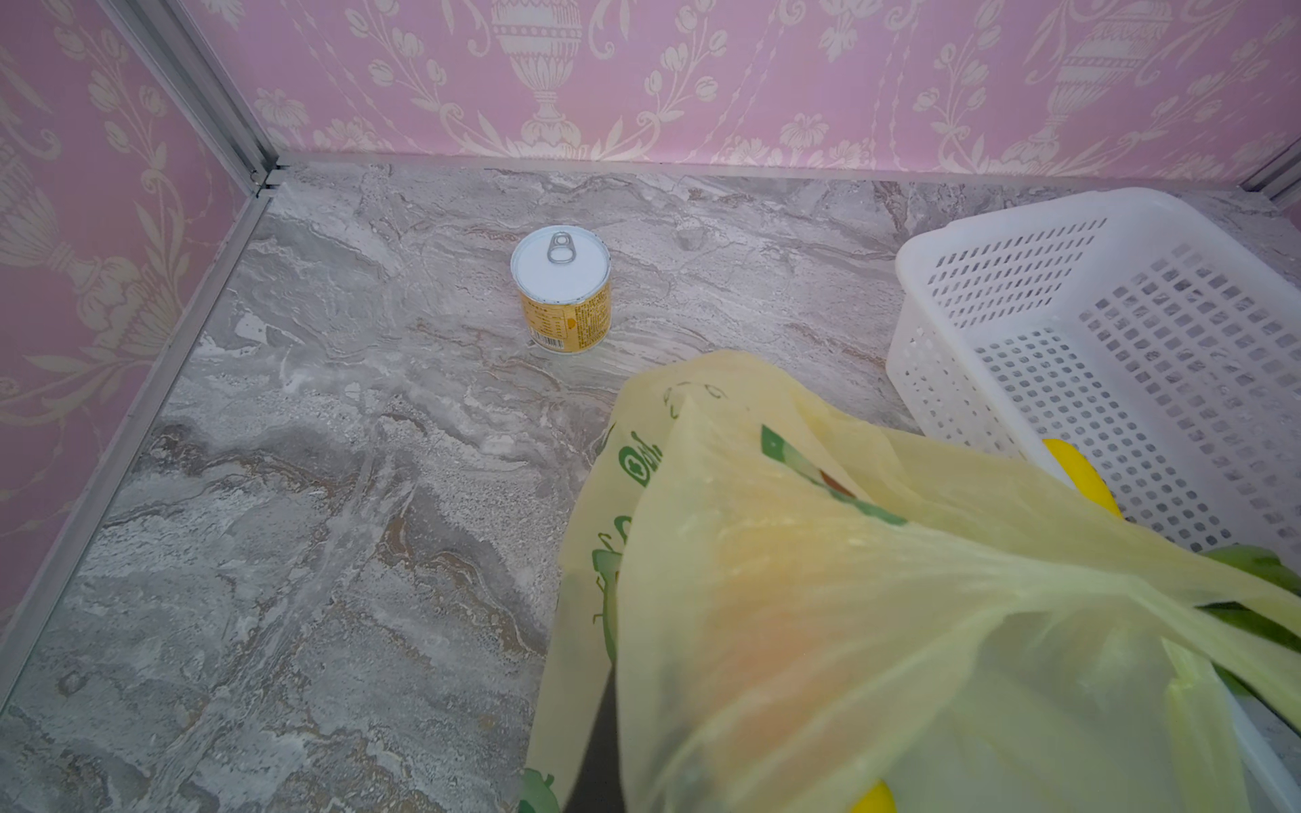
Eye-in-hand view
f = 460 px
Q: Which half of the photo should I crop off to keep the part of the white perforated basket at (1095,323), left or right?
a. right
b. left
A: b
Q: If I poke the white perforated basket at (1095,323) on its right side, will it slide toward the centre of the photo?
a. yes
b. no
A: a
